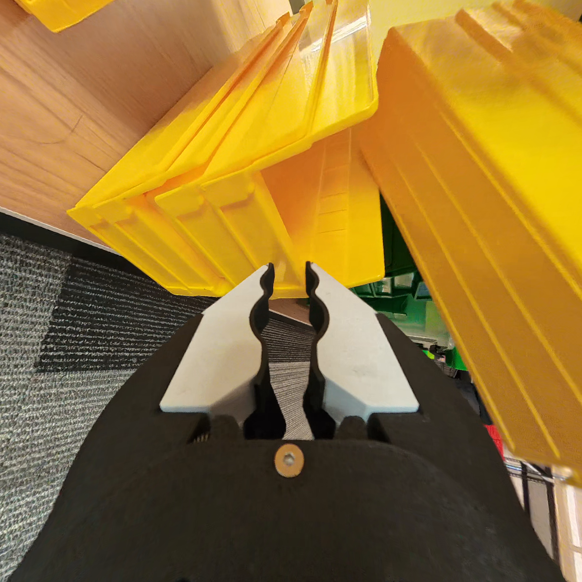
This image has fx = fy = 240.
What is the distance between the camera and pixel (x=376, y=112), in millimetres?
208
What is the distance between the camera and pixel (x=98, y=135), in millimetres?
189
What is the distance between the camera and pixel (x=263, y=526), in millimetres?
41
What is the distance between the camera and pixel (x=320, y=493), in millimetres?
45
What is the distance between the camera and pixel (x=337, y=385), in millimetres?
68
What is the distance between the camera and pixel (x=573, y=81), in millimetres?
137
